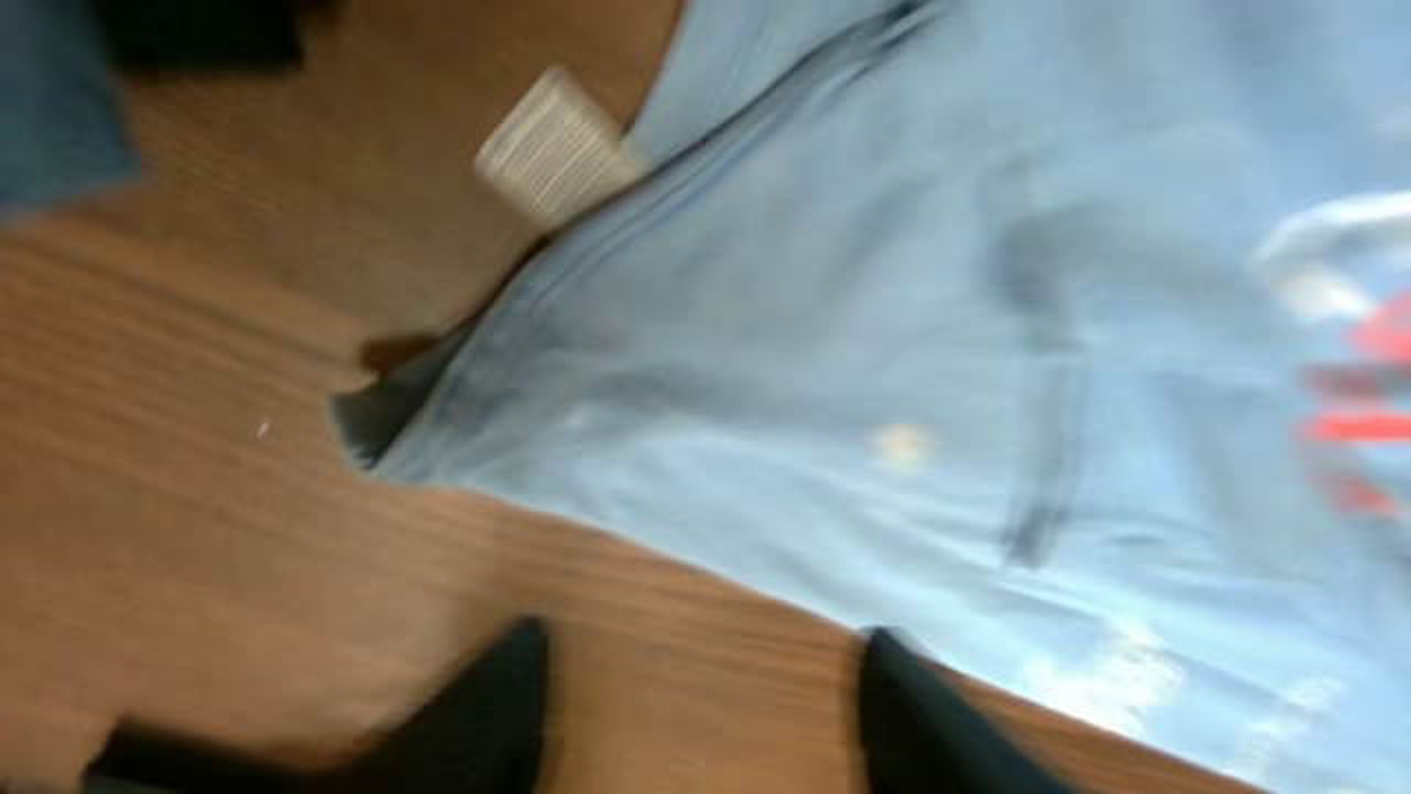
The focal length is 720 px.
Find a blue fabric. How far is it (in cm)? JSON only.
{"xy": [894, 367], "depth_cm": 18.5}
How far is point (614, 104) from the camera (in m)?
0.152
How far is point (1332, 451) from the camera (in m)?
0.199
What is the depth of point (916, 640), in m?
0.240
